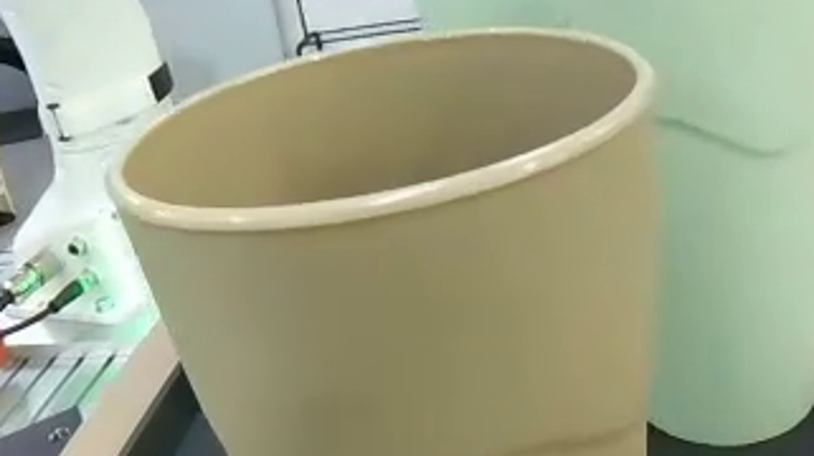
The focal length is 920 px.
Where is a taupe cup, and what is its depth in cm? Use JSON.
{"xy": [394, 241], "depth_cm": 10.5}
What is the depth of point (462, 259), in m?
0.108
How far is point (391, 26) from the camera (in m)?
4.065
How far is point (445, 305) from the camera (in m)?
0.111
